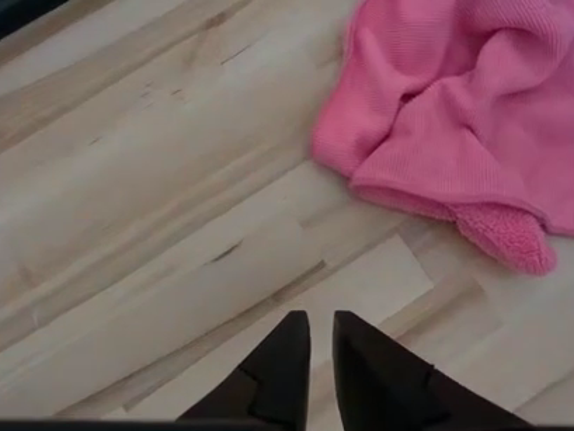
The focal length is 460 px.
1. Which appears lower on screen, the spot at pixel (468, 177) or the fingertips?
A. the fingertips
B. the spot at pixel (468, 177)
A
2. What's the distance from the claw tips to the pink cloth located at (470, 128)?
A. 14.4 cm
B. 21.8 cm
B
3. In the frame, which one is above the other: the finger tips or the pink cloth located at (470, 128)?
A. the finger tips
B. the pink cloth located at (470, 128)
B
